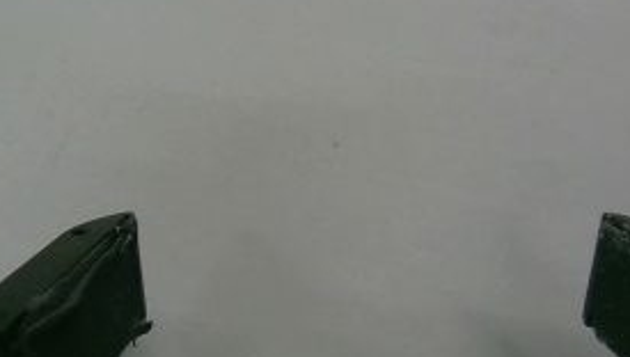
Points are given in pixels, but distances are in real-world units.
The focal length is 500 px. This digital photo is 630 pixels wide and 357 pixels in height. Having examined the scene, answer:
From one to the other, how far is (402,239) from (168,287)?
6.1 cm

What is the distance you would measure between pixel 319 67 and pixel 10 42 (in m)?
0.102

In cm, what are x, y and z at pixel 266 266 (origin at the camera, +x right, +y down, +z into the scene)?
(-1.2, 2.2, 12.5)

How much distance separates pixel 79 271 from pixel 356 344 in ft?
0.221

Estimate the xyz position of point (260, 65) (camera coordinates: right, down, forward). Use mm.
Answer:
(-18, -37, 165)

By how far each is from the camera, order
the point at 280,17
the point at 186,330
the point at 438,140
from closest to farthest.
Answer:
the point at 186,330 → the point at 438,140 → the point at 280,17

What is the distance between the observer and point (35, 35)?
0.553 feet

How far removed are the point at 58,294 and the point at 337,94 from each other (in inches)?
4.35

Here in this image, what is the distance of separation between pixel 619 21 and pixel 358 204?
0.130 m

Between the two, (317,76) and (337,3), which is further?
(337,3)

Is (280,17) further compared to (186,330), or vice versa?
(280,17)

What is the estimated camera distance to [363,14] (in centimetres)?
18.1

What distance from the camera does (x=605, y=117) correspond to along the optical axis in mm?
159

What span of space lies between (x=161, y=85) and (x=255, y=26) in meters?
0.040

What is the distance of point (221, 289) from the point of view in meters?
0.122

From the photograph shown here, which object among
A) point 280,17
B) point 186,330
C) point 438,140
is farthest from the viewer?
point 280,17

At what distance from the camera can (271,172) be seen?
142 mm

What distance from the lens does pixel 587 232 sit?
0.136 metres

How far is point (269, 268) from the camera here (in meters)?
0.125

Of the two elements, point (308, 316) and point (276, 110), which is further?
point (276, 110)

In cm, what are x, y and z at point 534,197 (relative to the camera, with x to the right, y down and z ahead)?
(6.3, 0.6, 14.1)

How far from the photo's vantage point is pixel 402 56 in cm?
17.0

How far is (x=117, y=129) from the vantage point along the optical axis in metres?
0.148
